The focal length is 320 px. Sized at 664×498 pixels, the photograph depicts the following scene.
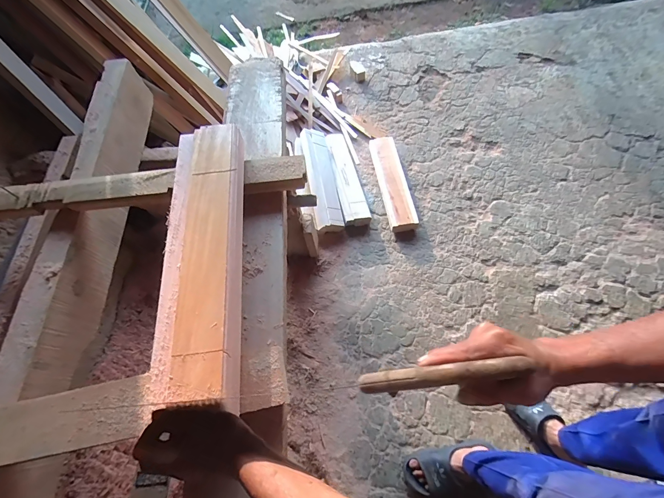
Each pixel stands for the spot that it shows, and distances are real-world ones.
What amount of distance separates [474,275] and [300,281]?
26.68 inches

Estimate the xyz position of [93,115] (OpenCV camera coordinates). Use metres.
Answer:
(-0.561, -0.315, 0.762)

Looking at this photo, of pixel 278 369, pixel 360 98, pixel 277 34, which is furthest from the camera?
pixel 277 34

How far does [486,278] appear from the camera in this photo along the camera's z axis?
1.25 metres

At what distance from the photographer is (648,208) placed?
132.9 cm

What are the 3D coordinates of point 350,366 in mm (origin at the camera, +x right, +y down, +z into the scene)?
(66, 415, 1145)

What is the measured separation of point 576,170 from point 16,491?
1959mm

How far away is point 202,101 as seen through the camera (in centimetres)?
125.1

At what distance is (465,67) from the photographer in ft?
5.77

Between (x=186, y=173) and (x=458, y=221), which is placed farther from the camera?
(x=458, y=221)

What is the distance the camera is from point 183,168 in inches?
22.41

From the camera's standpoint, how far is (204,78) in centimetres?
116.0

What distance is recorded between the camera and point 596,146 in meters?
1.48

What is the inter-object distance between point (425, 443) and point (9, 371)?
41.02 inches

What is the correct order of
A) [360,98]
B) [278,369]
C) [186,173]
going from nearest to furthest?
[278,369] < [186,173] < [360,98]

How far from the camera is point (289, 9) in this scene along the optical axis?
2.19 metres

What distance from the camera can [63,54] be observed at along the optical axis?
897 millimetres

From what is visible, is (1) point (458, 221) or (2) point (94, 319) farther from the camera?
(1) point (458, 221)

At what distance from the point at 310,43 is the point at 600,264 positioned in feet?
6.20

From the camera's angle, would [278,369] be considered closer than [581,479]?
Yes

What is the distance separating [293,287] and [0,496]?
883 millimetres

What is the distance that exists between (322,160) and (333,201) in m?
0.20

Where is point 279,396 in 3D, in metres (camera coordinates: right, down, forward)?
(-0.075, 0.209, 0.460)
